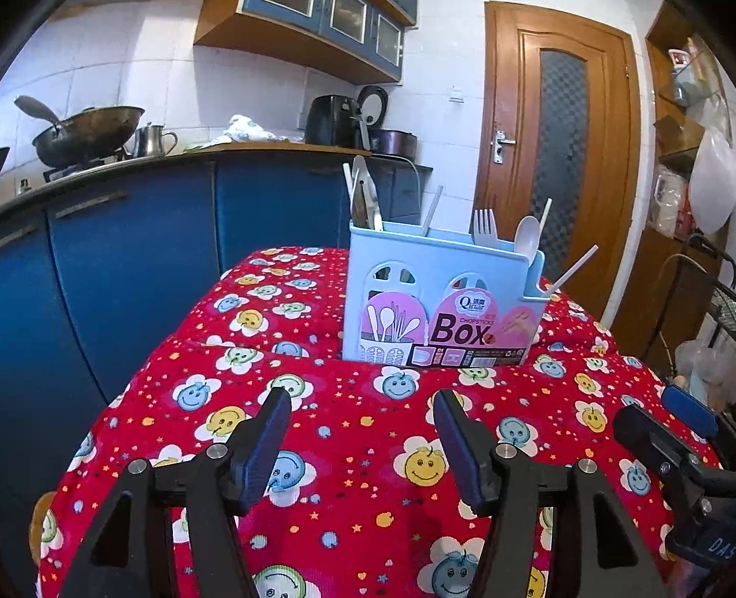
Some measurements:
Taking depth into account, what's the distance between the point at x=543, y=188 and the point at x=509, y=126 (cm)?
The 3D distance between the point at x=543, y=188 and the point at x=509, y=126 comes to 35.9 cm.
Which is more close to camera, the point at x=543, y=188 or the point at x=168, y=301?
Between the point at x=543, y=188 and the point at x=168, y=301, the one more in the foreground is the point at x=168, y=301.
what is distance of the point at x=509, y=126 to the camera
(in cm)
In this image, the depth of the point at x=509, y=126 is roughly 115.5 cm.
